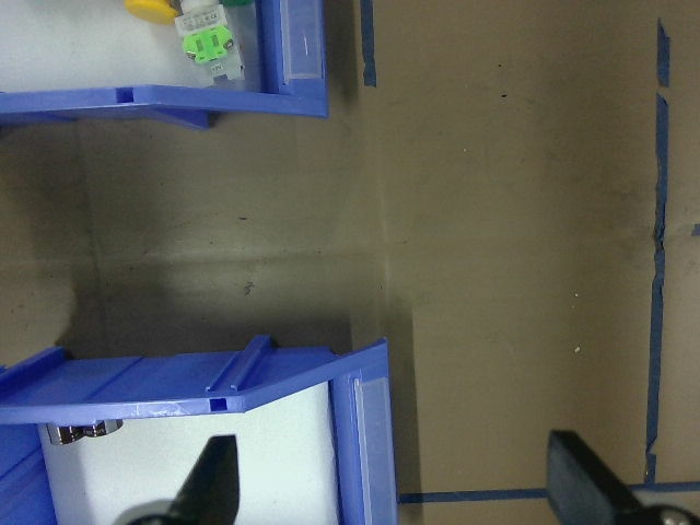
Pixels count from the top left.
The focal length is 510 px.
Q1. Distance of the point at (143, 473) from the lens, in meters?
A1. ~0.448 m.

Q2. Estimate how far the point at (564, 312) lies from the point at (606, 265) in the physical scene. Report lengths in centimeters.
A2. ~5.3 cm.

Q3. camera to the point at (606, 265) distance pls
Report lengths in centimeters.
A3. ~43.4 cm.

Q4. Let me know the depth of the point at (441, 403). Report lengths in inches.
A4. ~18.0 in.

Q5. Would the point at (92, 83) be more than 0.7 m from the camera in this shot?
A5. No.

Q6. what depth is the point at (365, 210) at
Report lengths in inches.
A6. ~17.1 in.

